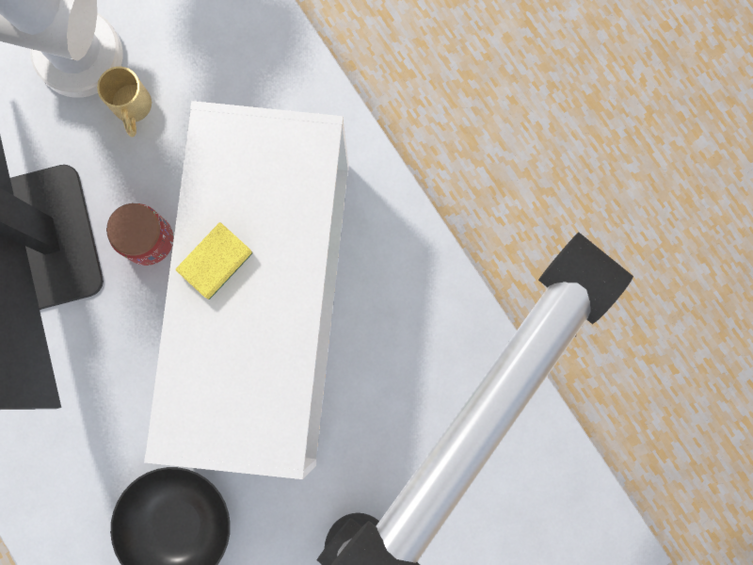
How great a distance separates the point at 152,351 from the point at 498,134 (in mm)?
1149

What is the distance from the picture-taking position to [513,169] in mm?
2360

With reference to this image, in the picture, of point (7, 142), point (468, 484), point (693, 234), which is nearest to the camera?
point (468, 484)

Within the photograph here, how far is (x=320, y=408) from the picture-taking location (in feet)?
5.003

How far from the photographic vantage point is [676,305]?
2319 millimetres

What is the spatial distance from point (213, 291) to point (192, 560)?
48.0 cm

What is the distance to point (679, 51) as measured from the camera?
2396mm

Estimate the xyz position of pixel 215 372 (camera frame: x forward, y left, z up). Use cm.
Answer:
(127.2, 21.0, -11.7)

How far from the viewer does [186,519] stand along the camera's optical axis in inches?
59.52

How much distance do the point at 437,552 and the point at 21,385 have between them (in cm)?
66.4

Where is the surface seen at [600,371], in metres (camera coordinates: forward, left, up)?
(2.300, -0.525, -0.209)

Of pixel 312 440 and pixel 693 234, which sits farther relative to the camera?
pixel 693 234

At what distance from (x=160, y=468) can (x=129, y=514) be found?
0.301 feet

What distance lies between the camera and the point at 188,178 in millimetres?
1304

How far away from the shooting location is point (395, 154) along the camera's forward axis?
1.587 meters

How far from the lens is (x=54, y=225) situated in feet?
5.122

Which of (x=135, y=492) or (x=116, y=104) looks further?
(x=116, y=104)
